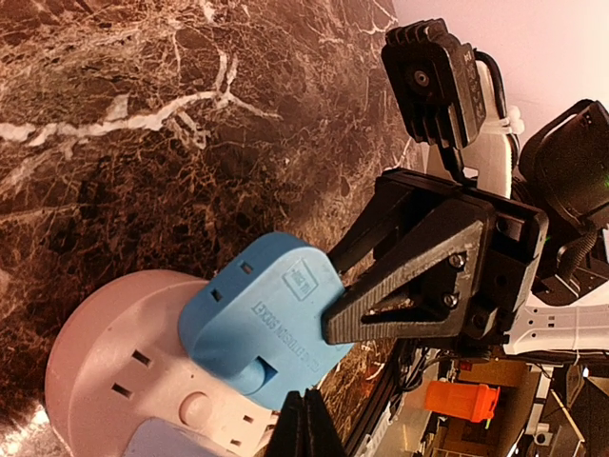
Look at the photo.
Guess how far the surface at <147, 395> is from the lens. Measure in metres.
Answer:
approx. 0.090 m
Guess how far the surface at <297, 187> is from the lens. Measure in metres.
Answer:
approx. 0.206 m
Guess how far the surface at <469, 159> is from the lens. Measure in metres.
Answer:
approx. 0.140 m
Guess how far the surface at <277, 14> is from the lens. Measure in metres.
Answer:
approx. 0.182 m
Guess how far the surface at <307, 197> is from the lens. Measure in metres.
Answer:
approx. 0.217 m
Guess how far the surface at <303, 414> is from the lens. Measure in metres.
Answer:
approx. 0.078 m
